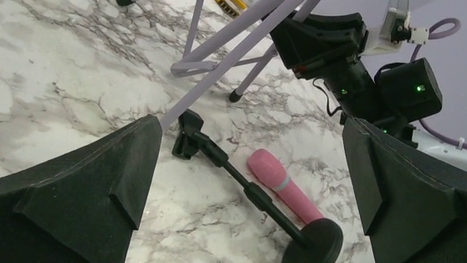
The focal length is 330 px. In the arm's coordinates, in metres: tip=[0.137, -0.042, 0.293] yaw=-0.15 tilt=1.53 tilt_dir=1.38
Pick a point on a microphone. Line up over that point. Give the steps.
Microphone: pixel (268, 169)
Going straight down, the gripper lands at: (41, 227)
Offset right in the image ≈ 0.279 m
Offset up in the image ≈ 0.130 m
Image right, in the arm's axes = (cos(yaw), sin(yaw)) = (cos(-0.15), sin(-0.15)) = (0.989, -0.149)
Image up, in the arm's axes = (-sin(yaw), cos(yaw)) = (0.149, 0.989)
Move = offset right * image right + offset up * image up = 0.279 * (0.989, -0.149) + 0.130 * (0.149, 0.989) = (0.295, 0.087) m
Goal = tip + move = (0.137, -0.042) + (0.295, 0.087) = (0.432, 0.045) m
Distance to move = sqrt(0.295^2 + 0.087^2) = 0.308 m
Lined up already (within 0.02 m)? 0.308 >= 0.02, so no
